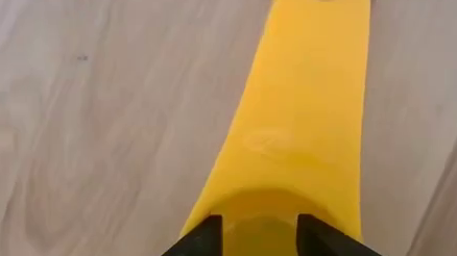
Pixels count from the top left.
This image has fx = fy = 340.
**Quick check: fingertips to the yellow measuring cup, along the approach axis, how far?**
The yellow measuring cup is 1.2 centimetres ahead.

**How far should the fingers shift up or down, in the wrist frame, to be in line with the yellow measuring cup?**
Approximately 1.6 centimetres up.

**How much lateral travel brings the tool tip in line with the yellow measuring cup?**
About 0.8 centimetres to the right, I think.

